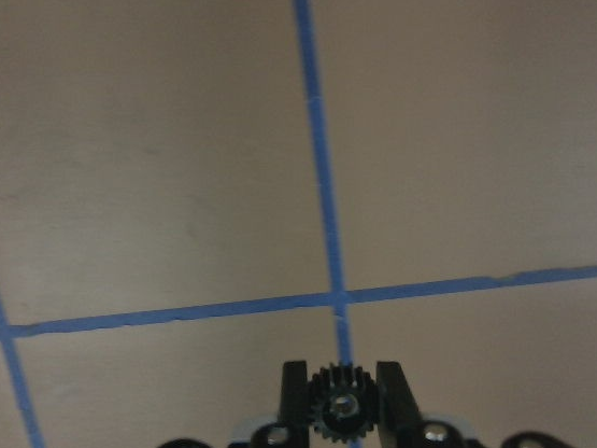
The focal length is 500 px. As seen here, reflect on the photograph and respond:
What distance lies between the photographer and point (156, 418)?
0.38 m

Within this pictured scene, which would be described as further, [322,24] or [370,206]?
[370,206]

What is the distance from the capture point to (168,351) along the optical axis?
1.190 feet

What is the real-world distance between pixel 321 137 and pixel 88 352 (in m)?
0.23

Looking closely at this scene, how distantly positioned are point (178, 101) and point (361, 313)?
0.19 metres

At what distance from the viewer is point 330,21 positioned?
0.30 metres

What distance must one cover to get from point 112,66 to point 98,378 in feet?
0.72

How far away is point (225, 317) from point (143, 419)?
10.5cm

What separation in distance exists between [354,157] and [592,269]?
18.7cm

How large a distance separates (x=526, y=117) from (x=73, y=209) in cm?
30.1

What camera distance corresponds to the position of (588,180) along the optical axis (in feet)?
1.08

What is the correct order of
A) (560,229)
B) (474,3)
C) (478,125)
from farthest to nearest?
1. (560,229)
2. (478,125)
3. (474,3)

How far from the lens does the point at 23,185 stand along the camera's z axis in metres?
0.33

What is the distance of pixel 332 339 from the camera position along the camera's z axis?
0.36 m

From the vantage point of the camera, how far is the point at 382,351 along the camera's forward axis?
364 millimetres

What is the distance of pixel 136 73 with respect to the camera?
308 mm

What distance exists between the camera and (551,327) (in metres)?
0.36

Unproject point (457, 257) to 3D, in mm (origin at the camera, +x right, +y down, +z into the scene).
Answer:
(110, 23, 344)

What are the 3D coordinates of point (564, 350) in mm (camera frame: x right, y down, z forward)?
(195, 93, 365)

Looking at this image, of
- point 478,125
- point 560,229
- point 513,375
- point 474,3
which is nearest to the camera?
point 474,3

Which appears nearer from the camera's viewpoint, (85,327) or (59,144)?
(59,144)

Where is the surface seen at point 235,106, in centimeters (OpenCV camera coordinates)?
(-4.0, -7.4, 31.4)

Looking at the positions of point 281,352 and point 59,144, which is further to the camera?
point 281,352
